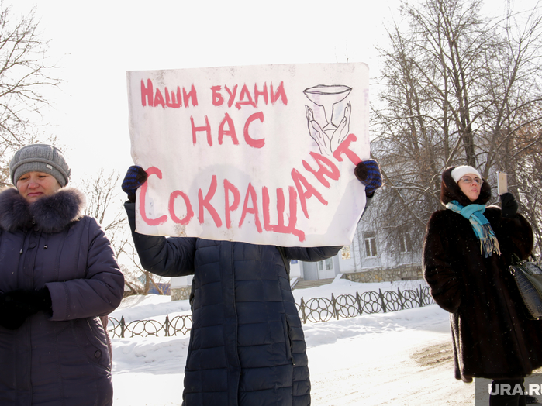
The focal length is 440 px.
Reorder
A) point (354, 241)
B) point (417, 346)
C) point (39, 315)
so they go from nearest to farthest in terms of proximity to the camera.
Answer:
1. point (39, 315)
2. point (417, 346)
3. point (354, 241)

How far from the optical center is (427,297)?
1791cm

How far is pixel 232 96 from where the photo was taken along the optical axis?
91.1 inches

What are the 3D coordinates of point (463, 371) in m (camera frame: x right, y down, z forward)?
(1.34, 1.18, 3.06)

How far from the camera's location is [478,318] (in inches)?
121

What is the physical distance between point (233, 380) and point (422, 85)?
1468 cm

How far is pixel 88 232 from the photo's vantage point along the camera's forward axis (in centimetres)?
228

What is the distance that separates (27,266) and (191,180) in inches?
35.2

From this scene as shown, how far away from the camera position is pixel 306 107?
91.0 inches

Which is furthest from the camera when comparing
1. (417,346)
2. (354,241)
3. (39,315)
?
(354,241)

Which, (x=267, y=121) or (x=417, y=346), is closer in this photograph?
(x=267, y=121)

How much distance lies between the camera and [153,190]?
87.2 inches

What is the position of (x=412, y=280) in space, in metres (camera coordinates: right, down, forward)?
(7.74, 4.23, 24.09)

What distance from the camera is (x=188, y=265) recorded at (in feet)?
8.26

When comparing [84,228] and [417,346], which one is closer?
[84,228]

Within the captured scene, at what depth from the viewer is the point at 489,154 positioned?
13.4m

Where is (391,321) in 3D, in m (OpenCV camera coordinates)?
(3.08, 3.03, 11.17)

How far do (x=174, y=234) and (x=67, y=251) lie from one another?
21.5 inches

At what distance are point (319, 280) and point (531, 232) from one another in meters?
26.7

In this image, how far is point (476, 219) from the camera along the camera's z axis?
3.24 meters

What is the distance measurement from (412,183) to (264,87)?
1300 cm

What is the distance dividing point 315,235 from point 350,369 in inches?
165
